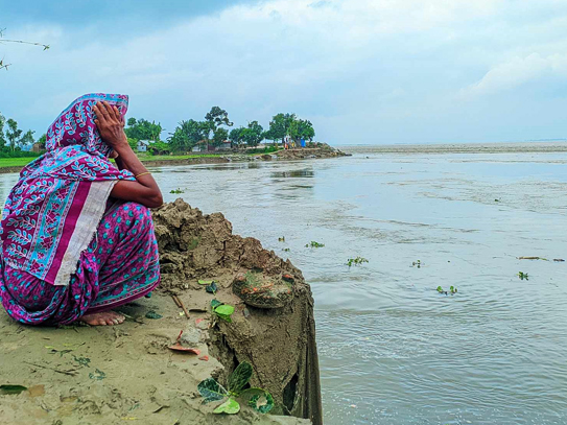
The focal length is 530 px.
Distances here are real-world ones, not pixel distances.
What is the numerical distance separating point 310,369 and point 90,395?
4.93ft

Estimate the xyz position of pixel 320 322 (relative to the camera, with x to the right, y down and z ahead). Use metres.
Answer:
(0.33, 1.00, 4.81)

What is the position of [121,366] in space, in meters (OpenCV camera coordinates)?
(-0.69, 0.65, 2.23)

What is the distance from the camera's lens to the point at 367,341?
4.34m

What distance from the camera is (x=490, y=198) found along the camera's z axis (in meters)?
14.4

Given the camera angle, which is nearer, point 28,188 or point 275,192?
point 28,188

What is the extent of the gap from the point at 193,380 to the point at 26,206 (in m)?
1.12

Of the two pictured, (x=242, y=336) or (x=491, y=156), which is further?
(x=491, y=156)

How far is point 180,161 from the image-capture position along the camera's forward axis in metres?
50.4

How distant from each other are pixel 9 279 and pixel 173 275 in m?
1.05

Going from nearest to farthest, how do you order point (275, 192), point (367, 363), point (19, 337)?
point (19, 337) → point (367, 363) → point (275, 192)

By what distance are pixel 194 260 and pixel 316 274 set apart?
3155 mm

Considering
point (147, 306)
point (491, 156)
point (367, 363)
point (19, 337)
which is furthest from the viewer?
point (491, 156)

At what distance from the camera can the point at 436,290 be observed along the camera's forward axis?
5.71 meters

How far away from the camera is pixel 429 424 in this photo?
124 inches

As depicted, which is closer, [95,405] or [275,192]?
[95,405]

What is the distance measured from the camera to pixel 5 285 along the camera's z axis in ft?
8.41

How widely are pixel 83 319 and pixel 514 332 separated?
3547 mm

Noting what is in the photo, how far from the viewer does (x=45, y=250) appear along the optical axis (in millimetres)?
2410

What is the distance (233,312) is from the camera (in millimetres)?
2853

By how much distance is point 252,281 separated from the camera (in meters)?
3.03

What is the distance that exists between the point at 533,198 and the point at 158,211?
13.0m

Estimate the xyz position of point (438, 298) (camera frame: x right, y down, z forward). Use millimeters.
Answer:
(1584, 879, 5476)
